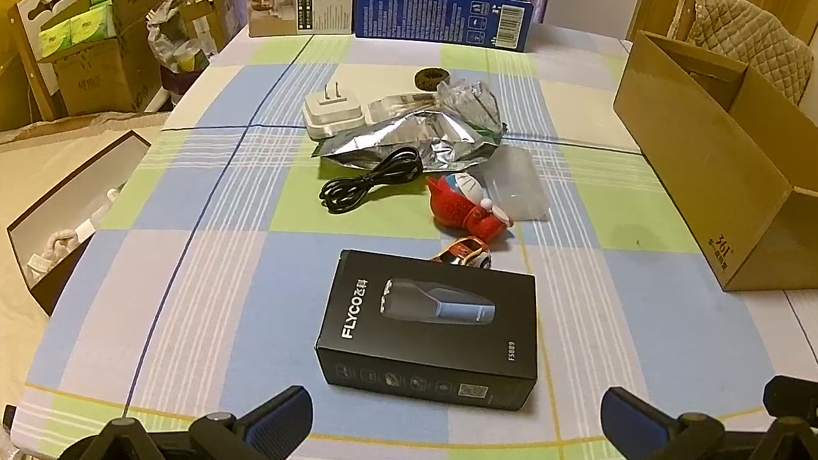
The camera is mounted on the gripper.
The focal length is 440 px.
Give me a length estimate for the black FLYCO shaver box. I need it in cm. 12.6
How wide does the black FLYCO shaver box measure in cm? 8.8
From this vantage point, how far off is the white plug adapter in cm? 43.1
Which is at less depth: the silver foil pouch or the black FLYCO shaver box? black FLYCO shaver box
